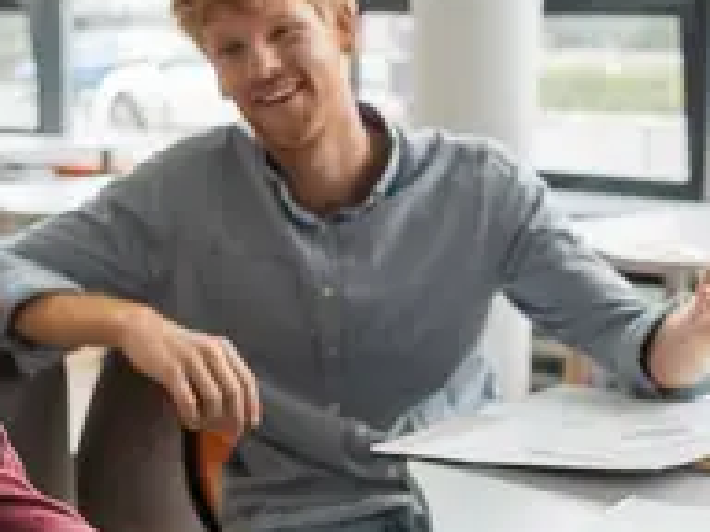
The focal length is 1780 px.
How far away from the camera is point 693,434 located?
5.41ft

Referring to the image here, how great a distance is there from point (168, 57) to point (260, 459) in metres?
4.86

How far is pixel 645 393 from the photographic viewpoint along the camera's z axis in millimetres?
1843

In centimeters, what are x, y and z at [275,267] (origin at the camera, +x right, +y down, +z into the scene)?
(-9, 0, 202)

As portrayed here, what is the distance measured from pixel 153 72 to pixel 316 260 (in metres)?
4.89

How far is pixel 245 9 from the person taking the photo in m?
2.03

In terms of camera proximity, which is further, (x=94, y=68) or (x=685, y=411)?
(x=94, y=68)

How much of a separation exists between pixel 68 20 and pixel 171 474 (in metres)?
5.03

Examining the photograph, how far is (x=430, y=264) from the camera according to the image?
2.05m

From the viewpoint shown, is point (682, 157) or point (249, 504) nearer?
point (249, 504)

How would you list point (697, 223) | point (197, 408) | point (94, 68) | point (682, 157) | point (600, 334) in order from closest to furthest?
point (197, 408) < point (600, 334) < point (697, 223) < point (682, 157) < point (94, 68)

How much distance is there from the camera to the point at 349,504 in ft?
6.33

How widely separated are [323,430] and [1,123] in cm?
561

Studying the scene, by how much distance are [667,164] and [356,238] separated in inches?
132

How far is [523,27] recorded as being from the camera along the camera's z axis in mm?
4241

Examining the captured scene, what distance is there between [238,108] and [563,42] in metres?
3.42

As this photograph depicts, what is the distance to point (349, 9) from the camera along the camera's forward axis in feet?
6.98

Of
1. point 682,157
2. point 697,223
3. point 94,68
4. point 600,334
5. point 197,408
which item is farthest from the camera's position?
point 94,68

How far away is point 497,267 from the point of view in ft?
6.85

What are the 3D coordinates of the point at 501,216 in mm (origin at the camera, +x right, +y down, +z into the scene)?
(172, -59, 2080)

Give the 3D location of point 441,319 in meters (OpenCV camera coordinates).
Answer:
(0.10, 0.06, 2.06)

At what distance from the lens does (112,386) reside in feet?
6.94

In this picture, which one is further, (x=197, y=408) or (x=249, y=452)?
(x=249, y=452)
